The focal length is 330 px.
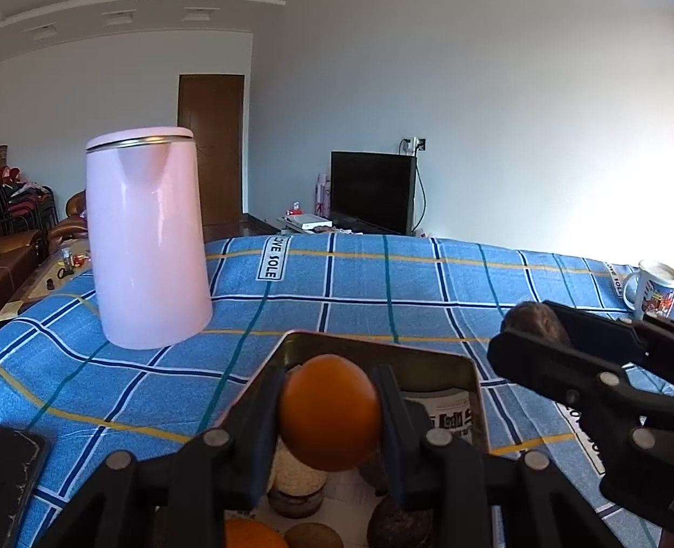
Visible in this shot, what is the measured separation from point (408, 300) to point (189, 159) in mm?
303

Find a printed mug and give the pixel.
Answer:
[656, 289]

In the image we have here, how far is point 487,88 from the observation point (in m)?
1.28

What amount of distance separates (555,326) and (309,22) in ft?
10.85

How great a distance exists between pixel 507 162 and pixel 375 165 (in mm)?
766

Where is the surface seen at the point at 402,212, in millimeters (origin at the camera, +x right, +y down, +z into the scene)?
(344, -323, 1694)

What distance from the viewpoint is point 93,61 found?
2.51 meters

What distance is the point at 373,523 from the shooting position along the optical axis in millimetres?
131

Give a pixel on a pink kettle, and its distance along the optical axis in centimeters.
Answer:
(148, 241), 26.9 centimeters

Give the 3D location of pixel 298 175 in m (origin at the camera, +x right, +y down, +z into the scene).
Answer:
(-0.361, -0.930, 3.023)

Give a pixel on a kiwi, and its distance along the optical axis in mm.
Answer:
(314, 546), 114 mm

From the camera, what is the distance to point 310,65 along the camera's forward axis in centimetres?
253.5

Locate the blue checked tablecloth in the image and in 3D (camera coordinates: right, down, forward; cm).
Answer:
(391,279), at (7.3, 0.7, 43.6)

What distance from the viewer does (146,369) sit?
0.26 m

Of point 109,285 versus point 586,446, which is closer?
point 586,446

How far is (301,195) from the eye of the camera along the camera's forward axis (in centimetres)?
301.8

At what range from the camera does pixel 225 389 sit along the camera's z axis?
244 millimetres

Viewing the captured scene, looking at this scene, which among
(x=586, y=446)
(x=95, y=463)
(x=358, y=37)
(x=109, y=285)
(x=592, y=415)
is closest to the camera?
(x=592, y=415)

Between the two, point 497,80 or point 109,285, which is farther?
point 497,80

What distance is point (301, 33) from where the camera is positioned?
2554mm

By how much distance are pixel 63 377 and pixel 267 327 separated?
225mm

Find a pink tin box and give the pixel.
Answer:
(472, 387)
